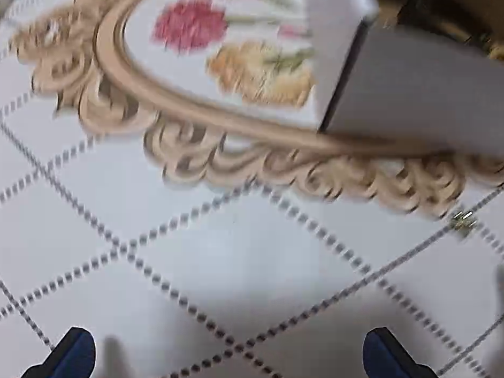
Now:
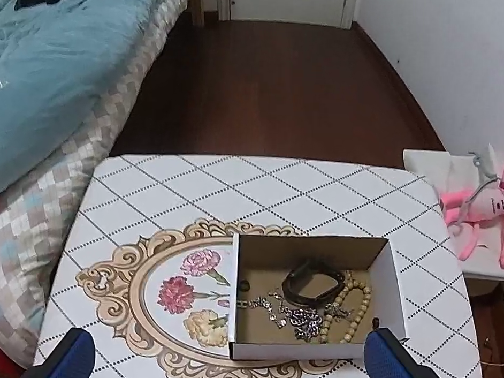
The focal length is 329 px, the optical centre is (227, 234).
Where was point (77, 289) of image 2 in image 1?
[7, 58]
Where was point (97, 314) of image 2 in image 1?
[32, 82]
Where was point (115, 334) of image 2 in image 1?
[60, 106]
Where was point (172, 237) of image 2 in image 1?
out of view
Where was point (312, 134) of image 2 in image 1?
out of view
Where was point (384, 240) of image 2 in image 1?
out of view
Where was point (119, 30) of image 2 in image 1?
out of view
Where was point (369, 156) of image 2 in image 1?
out of view
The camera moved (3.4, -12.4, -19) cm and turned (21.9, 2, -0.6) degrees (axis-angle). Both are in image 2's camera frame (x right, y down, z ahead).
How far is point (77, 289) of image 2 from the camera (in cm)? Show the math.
Match in image 1: (7, 58)
Lens distortion: too large to triangulate
Depth by eye ≈ 38.1 cm
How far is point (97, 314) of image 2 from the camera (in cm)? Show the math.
Match in image 1: (32, 82)
Lens distortion: too large to triangulate
Depth by eye ≈ 36.4 cm
